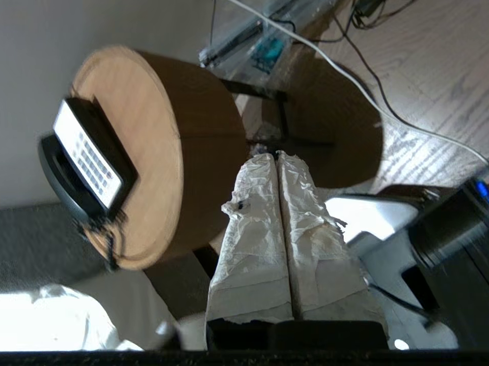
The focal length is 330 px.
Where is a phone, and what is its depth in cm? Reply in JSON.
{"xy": [90, 172], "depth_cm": 57.7}
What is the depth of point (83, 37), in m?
0.687
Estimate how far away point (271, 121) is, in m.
1.069
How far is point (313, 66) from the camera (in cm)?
96.5
